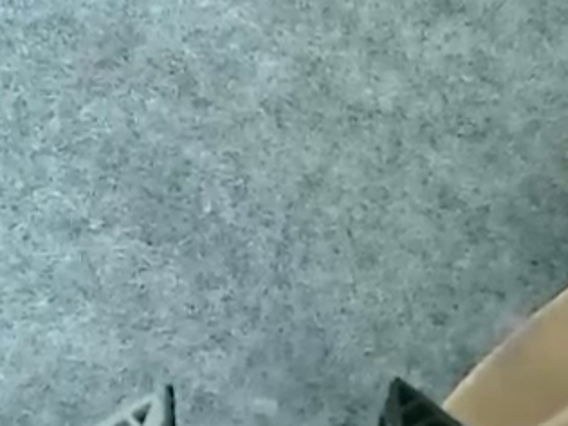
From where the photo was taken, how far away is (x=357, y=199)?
0.181m

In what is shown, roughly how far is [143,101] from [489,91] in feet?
0.259

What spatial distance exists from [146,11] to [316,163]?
2.07 inches

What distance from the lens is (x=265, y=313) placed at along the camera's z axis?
17.2 centimetres

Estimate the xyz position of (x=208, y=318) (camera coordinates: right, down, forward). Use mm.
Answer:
(-16, 22, 171)

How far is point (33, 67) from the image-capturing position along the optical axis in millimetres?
185

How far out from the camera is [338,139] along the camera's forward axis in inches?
7.28

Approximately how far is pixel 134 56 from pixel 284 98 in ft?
0.115

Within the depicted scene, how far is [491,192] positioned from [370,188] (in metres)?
0.027

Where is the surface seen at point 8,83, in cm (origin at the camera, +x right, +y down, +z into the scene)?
(-6.1, -2.9, 18.3)

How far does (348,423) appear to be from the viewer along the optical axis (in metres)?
0.167

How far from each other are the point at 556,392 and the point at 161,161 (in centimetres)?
9.6

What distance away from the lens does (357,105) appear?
0.187 meters

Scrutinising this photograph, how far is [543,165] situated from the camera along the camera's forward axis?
0.186 m

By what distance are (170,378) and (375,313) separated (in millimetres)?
46

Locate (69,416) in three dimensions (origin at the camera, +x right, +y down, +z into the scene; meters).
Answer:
(-0.044, 0.042, 0.163)

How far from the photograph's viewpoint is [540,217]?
18.3cm

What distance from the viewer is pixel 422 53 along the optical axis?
192mm
